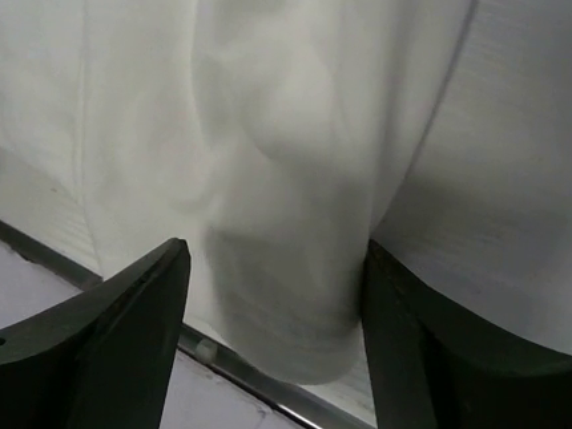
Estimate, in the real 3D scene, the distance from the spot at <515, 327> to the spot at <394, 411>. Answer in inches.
2.1
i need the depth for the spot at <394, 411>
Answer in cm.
10.1
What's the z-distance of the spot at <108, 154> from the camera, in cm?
16.5
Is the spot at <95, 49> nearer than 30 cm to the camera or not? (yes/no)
yes
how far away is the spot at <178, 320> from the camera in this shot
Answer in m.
0.137
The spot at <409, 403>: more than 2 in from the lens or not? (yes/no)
yes
